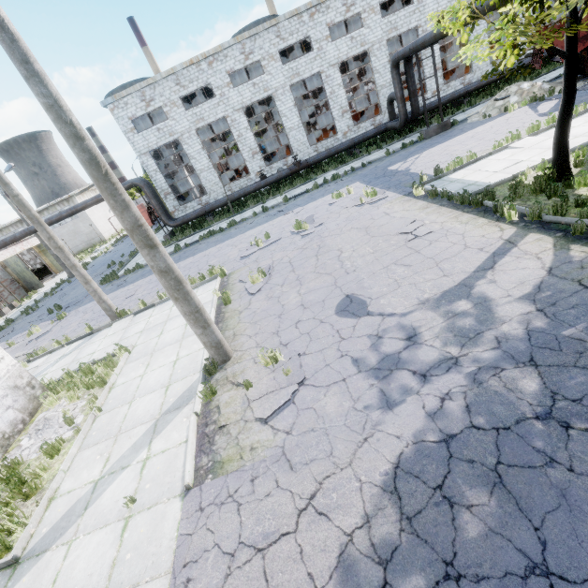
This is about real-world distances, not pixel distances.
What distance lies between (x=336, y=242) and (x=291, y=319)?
4352 millimetres

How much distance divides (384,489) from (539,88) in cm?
2334

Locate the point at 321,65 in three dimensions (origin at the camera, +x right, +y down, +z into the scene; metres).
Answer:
(2.36, -19.52, 25.61)

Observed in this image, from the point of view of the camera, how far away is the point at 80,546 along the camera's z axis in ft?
15.3

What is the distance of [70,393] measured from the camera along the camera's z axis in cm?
830

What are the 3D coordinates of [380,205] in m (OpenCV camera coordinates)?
(3.60, -3.68, 12.48)

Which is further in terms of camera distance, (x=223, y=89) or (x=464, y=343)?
(x=223, y=89)

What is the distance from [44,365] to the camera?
12000 millimetres

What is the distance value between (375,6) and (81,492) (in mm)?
34768

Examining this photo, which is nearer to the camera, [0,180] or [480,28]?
[0,180]

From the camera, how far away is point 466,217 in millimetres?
8733

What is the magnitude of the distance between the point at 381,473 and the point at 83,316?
17.4 m

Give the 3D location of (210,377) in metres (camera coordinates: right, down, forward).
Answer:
(-1.97, 1.97, 7.03)

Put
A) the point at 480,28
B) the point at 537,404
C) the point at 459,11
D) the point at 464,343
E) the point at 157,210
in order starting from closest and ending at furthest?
1. the point at 537,404
2. the point at 464,343
3. the point at 459,11
4. the point at 157,210
5. the point at 480,28

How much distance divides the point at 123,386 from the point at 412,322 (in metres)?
7.69

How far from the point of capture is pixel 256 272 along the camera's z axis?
1144 centimetres

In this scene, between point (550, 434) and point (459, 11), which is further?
point (459, 11)

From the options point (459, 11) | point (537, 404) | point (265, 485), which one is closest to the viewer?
point (537, 404)

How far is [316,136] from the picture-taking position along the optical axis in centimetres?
3073

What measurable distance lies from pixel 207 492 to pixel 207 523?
0.46 meters

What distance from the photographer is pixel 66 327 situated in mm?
15452

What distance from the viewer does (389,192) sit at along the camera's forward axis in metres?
13.5

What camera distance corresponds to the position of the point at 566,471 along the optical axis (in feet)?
10.5
